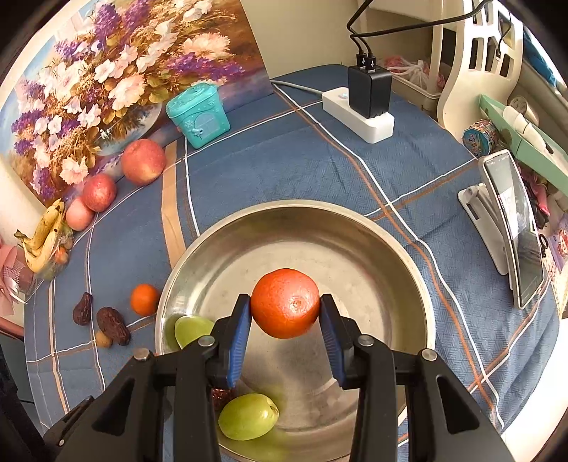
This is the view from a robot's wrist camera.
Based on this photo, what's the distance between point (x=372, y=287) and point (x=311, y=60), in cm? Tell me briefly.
Taking depth into account, point (x=372, y=287) and point (x=311, y=60) are 49.1cm apart.
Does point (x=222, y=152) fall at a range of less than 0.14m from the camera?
Nope.
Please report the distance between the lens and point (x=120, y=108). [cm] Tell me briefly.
Measured from the camera, point (x=120, y=108) is 24.7cm away.
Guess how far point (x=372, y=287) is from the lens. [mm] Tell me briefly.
The range from the camera to point (x=372, y=287) is 173mm.
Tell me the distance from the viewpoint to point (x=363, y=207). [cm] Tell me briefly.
Seen from the camera, point (x=363, y=207) lies at a depth of 20.8cm.
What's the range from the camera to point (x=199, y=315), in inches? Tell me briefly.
The range from the camera to point (x=199, y=315) is 7.6in.
